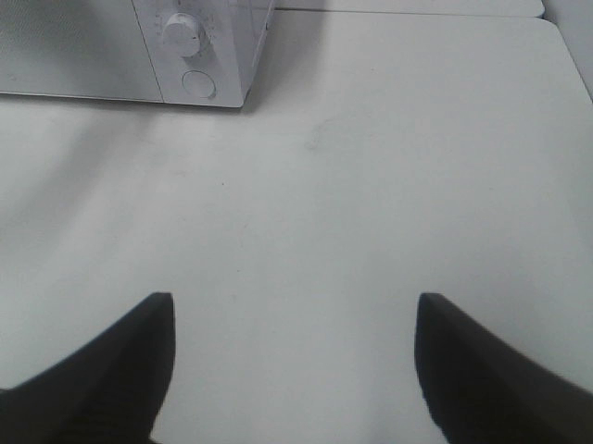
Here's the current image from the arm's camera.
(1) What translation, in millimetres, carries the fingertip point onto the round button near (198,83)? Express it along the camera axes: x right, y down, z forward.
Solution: [-106, -161, 379]
